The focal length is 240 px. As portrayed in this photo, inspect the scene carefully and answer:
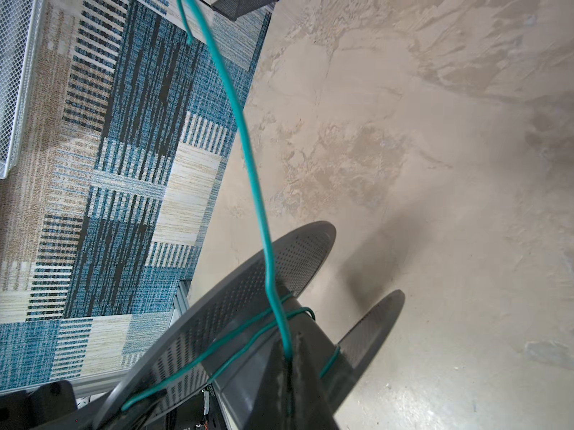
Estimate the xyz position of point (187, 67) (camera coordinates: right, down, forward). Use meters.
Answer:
(-0.222, -0.308, 0.537)

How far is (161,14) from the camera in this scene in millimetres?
483

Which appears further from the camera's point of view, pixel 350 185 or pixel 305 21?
pixel 305 21

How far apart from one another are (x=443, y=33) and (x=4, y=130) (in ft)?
2.031

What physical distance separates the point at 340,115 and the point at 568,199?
0.233m

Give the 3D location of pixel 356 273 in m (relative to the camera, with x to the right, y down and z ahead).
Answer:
(0.077, 0.060, 0.268)

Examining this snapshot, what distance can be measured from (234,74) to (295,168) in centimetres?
36.3

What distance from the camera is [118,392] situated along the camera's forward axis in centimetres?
10.4

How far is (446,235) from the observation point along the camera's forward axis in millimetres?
205

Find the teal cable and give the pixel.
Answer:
(247, 149)

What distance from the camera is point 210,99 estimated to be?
58.6 centimetres

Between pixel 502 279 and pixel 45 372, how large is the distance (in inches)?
36.57

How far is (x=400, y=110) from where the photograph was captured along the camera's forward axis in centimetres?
25.6

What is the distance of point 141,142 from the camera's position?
54.4cm

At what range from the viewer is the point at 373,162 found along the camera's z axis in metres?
0.272

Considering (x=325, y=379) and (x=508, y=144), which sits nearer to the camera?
(x=325, y=379)

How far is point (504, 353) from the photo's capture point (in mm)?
168

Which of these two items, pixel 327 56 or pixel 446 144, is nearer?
pixel 446 144
